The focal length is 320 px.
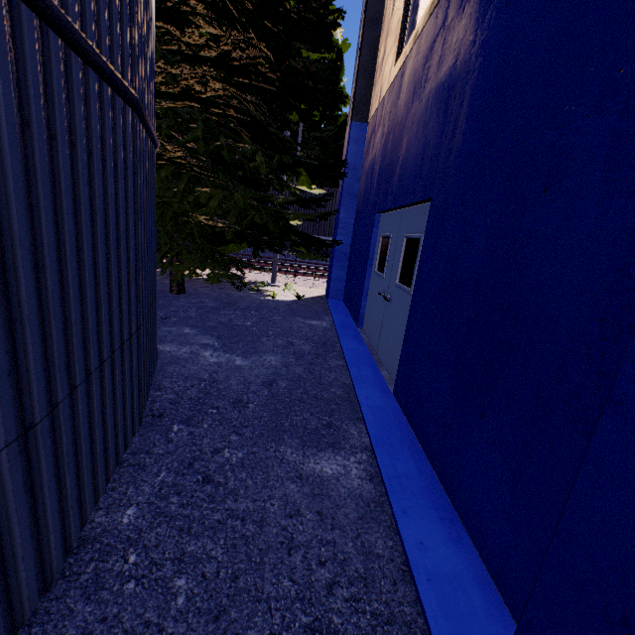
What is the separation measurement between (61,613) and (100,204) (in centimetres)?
223

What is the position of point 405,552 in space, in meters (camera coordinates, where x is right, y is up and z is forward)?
(0.59, -1.56, 2.12)

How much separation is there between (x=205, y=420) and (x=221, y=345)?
2153 mm

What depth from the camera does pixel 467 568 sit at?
80.5 inches

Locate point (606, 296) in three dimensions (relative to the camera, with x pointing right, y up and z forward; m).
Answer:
(1.31, 0.10, 1.44)

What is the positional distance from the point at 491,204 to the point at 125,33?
2.88 m

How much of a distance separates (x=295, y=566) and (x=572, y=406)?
1.82m

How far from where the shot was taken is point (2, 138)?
118 centimetres

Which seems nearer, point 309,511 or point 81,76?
point 81,76

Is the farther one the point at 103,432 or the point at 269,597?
the point at 103,432

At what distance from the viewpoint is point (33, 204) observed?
4.50 feet

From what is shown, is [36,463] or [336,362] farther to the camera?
[336,362]

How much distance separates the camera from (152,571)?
1845mm

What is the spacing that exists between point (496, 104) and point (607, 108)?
1178 millimetres

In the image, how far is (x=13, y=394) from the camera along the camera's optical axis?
1.35 metres

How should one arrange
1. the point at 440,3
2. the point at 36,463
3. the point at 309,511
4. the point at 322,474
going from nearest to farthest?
the point at 36,463 < the point at 309,511 < the point at 322,474 < the point at 440,3

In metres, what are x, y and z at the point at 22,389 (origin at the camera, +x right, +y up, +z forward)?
(-1.29, -0.32, 1.39)

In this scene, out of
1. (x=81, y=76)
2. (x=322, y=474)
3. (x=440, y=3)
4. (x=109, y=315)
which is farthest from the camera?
(x=440, y=3)

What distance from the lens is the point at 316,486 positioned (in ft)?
8.55

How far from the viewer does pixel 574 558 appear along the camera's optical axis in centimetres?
93

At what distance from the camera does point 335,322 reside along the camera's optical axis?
7.40 metres

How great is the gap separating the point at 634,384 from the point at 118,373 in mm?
2877

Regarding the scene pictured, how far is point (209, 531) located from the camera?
2121 millimetres
